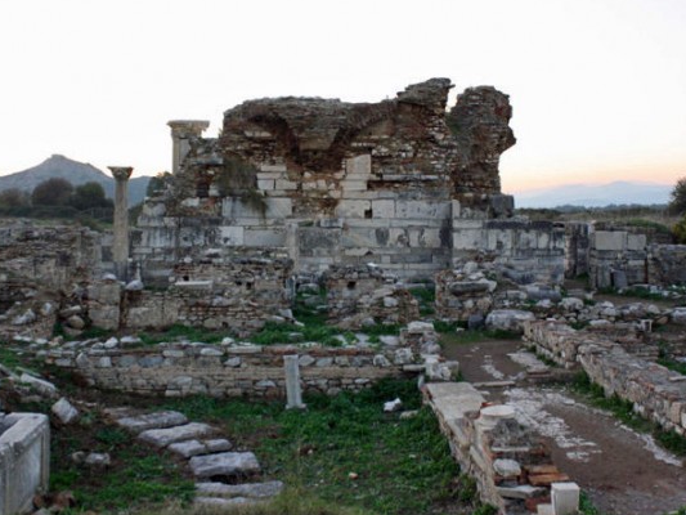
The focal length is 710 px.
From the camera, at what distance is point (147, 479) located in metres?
6.26

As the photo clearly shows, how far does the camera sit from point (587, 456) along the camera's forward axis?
6.44 metres

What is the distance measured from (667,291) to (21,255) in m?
14.4

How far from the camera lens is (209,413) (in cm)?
851

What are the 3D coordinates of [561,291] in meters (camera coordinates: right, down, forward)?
(4.55, 0.71, 15.01)

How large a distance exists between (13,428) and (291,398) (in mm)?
3704

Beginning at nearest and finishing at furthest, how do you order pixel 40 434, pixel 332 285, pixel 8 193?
1. pixel 40 434
2. pixel 332 285
3. pixel 8 193

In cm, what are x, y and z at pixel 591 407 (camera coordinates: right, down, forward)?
(280, 169, 817)

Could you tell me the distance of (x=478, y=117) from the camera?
2069 cm

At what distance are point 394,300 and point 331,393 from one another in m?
3.29

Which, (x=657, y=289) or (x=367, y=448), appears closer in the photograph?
(x=367, y=448)

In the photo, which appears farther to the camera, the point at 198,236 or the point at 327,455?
the point at 198,236

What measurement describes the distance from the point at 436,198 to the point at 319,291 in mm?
4906

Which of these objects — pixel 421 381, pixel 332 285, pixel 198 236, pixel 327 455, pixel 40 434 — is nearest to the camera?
pixel 40 434

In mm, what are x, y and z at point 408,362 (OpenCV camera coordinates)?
(847, 1358, 9291)

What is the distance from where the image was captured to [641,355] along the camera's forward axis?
1022cm

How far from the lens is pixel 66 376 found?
913 cm

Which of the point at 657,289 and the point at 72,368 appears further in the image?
the point at 657,289

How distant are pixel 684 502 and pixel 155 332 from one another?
7.99 meters

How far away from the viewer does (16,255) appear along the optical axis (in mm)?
14127

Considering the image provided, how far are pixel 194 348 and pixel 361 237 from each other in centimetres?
889

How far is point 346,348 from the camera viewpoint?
30.7 feet

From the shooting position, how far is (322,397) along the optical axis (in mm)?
9086
